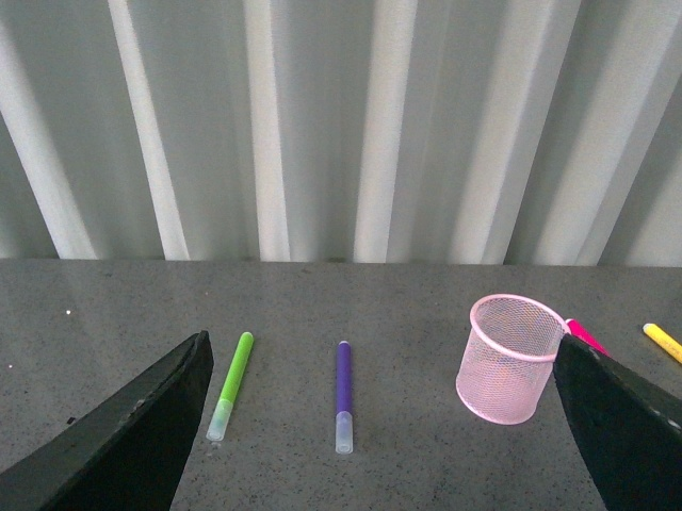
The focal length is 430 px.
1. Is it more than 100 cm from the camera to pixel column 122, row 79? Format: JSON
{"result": false}
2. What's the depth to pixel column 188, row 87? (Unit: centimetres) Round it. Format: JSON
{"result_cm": 54}
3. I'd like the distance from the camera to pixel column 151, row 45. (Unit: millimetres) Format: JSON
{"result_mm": 483}
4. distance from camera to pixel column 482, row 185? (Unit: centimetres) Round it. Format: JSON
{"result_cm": 62}
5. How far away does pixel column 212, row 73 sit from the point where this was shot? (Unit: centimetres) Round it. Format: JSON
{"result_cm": 54}
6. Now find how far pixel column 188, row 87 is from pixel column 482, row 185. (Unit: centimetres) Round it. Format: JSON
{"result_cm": 42}
